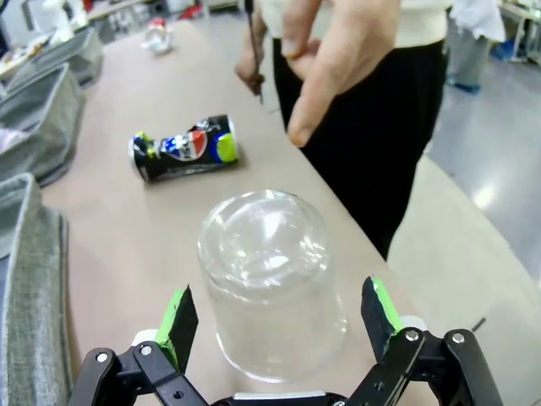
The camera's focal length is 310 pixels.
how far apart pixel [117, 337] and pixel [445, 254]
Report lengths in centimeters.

About 130 centimetres.

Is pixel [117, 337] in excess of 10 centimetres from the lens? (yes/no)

yes

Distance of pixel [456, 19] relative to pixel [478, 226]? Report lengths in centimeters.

About 147 centimetres apart.

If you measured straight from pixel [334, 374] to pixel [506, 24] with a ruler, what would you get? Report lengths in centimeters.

Roughly 248 centimetres.

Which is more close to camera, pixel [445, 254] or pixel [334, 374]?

Pixel [334, 374] is closest.

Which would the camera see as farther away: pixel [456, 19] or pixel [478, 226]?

My answer is pixel [456, 19].

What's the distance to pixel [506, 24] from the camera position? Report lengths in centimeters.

I'd estimate 141 centimetres.

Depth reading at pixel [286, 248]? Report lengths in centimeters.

12 centimetres, roughly.

